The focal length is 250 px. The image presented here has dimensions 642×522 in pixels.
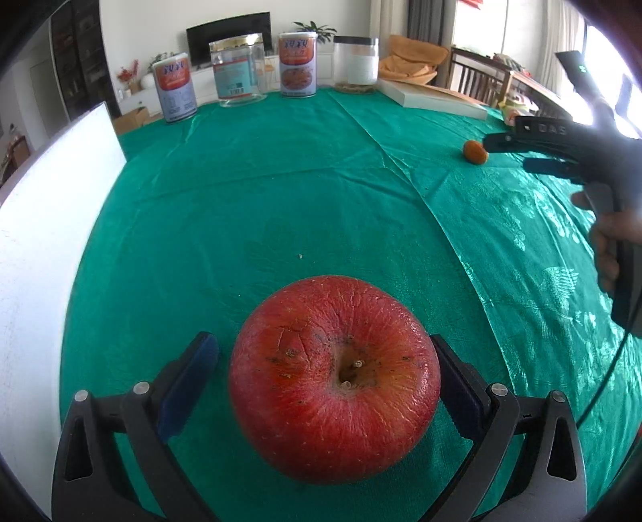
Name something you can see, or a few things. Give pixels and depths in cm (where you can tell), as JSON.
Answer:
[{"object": "white board", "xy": [40, 261]}, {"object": "big red apple", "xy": [335, 378], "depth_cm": 7.1}, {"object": "orange", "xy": [474, 151], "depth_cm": 21.5}, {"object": "green tablecloth", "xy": [281, 193], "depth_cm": 18.2}]

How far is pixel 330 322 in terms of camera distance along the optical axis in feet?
0.256

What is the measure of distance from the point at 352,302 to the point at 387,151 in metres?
0.198

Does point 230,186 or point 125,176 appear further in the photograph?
point 125,176

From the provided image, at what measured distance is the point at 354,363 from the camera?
7.3 centimetres

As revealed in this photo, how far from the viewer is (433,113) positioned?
0.328 meters

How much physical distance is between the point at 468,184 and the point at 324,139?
155 millimetres

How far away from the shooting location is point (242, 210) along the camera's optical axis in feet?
0.561

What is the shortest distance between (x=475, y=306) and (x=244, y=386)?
0.129 metres

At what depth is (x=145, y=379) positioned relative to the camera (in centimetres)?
9.8

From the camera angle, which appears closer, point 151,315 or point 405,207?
point 151,315

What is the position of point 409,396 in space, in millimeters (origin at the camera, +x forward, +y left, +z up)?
(64, -28, -40)

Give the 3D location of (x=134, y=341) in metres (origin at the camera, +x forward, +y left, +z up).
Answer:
(0.110, 0.107, -0.044)

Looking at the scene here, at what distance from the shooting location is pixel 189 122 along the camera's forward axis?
307 mm

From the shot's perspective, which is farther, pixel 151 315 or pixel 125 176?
pixel 125 176

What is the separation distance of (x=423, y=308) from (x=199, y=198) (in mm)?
184

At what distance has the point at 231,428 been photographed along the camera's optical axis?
89 mm

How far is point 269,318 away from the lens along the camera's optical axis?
0.256ft
